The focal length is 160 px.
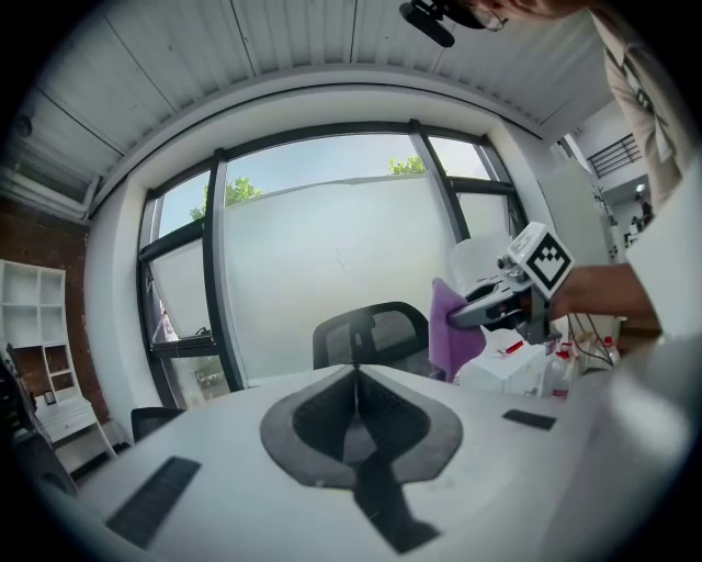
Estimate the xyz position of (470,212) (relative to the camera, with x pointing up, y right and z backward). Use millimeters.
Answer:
(554, 967, -1124)

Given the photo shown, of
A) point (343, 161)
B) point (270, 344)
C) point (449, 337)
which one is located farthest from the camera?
point (343, 161)

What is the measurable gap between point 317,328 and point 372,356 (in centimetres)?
17.3

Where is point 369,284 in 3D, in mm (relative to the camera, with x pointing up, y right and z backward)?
(-29, 111, -1028)

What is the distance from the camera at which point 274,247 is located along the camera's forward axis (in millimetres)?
1014

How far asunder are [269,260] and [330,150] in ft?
3.190

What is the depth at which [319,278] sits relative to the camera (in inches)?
39.96

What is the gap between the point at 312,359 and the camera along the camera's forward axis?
0.972m

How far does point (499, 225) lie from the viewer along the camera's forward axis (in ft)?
3.785

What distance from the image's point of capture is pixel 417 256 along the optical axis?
3.476 feet

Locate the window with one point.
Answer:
[329, 273]

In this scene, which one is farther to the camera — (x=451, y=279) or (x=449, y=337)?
(x=451, y=279)

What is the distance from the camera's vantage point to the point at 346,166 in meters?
1.097

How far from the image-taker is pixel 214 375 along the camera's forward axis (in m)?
0.961

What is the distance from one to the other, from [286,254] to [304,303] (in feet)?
1.105

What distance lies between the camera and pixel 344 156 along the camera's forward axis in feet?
3.625

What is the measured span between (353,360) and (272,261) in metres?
0.852
